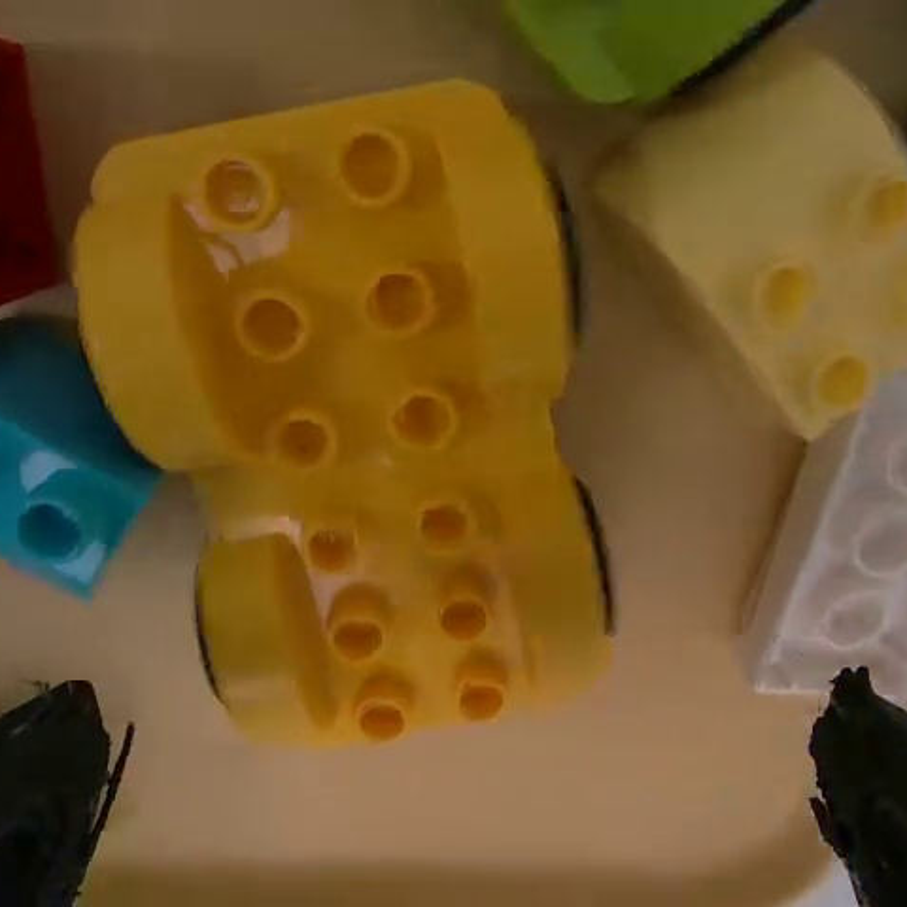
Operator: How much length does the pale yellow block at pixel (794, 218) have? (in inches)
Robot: 2
